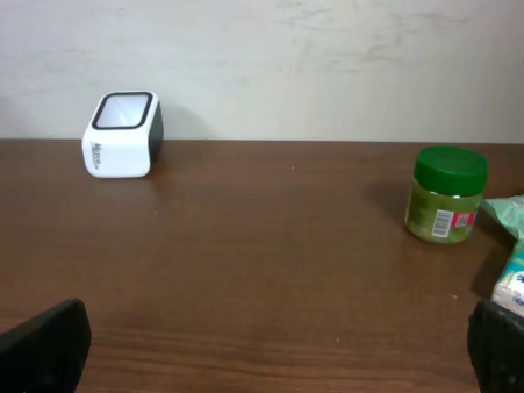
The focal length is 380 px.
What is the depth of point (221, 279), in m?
0.351
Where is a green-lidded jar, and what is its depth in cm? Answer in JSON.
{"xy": [452, 168], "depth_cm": 35.1}
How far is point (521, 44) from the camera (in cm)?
54.0
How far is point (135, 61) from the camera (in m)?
0.588
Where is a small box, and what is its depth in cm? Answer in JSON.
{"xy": [123, 135], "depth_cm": 50.3}
